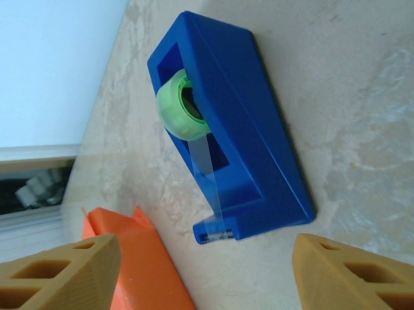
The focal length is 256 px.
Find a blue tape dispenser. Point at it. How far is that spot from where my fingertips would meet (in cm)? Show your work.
Where the fingertips would meet: at (207, 245), depth ≈ 9.4 cm
Blue tape dispenser: at (252, 148), depth ≈ 15.6 cm
Ahead = object depth - fingertip depth = 15.6 - 9.4 = 6.2 cm
Right of the fingertips ≈ 2.8 cm
Down from the fingertips ≈ -3.7 cm
Straight-line distance = √(ahead² + right² + down²) = √(6.2² + 2.8² + (-3.7)²) = 7.7 cm
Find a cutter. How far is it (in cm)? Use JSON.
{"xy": [217, 230], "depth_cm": 14.8}
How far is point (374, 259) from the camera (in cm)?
7.1
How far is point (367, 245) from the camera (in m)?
0.149
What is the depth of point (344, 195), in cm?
15.7
